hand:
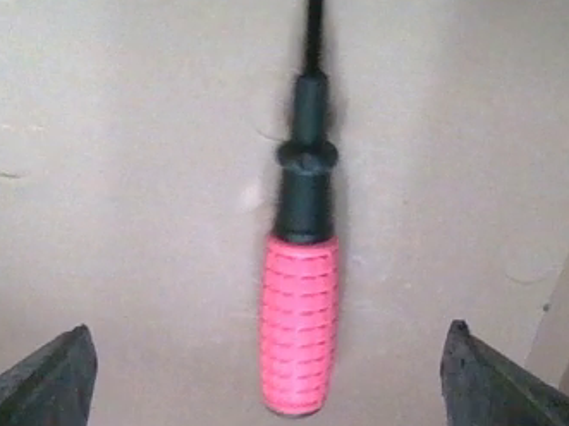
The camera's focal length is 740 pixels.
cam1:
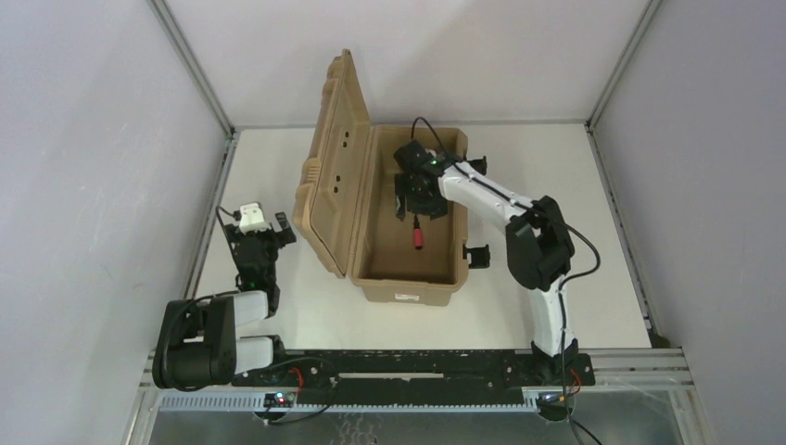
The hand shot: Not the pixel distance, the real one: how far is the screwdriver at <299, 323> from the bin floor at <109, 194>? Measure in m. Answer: 0.065
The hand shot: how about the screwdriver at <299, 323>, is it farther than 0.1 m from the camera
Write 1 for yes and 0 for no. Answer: 1
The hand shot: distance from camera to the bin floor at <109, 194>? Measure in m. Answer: 0.212
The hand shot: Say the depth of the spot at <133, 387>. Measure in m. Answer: 0.239
